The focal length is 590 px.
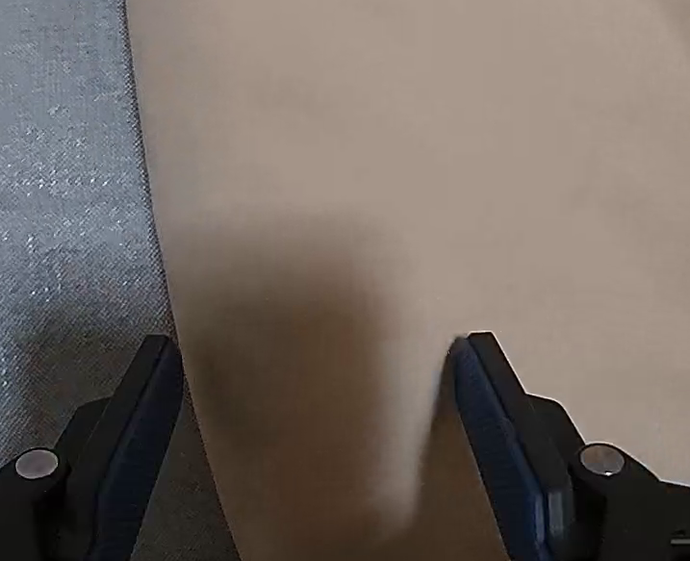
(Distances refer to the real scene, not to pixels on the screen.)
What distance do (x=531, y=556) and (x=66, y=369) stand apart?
4.95 inches

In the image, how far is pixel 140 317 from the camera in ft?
0.51

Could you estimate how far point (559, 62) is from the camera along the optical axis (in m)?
0.15

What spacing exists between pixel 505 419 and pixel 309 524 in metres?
0.05

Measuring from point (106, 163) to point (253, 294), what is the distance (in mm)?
67

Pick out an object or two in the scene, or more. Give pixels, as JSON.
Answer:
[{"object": "beige-and-orange garment", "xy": [420, 1]}]

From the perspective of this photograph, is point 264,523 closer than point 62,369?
Yes

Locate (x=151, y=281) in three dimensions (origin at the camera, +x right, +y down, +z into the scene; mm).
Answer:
(-54, 1, 159)

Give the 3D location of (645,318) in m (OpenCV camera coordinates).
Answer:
(0.098, 0.015, 0.176)

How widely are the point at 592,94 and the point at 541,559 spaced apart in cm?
13.9

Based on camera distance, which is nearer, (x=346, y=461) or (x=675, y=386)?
(x=346, y=461)

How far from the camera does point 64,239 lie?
147mm

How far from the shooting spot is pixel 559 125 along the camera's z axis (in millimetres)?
154

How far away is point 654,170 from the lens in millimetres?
175

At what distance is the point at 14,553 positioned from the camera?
0.06 m

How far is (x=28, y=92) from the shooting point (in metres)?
0.14

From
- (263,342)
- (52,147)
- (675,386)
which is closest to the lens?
(263,342)

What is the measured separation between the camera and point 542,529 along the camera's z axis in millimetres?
72
